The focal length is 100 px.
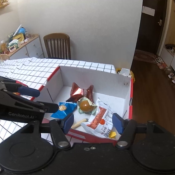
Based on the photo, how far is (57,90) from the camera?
0.402 metres

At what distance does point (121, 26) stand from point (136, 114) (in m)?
1.078

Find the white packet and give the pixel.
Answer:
(102, 121)

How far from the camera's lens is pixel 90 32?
1060 millimetres

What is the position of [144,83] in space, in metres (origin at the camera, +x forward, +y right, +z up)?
(1.547, 0.988, 0.083)

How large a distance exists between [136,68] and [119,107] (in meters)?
1.808

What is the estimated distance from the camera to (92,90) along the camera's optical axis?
0.371 metres

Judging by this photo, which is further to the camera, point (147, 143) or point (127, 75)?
point (127, 75)

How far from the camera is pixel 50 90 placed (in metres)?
0.347

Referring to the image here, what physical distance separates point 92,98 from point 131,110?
0.546 feet

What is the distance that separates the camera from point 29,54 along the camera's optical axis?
108.6 cm

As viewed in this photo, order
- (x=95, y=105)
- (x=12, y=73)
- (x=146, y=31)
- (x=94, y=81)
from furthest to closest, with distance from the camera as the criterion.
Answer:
(x=146, y=31), (x=12, y=73), (x=94, y=81), (x=95, y=105)

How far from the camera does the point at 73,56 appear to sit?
1346mm

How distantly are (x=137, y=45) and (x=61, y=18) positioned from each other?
222.8 cm

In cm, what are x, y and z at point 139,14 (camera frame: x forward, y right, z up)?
(76.5, 54.4, 80.0)

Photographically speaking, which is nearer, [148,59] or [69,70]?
[69,70]

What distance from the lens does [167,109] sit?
1.119m

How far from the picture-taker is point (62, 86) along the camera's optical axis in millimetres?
440
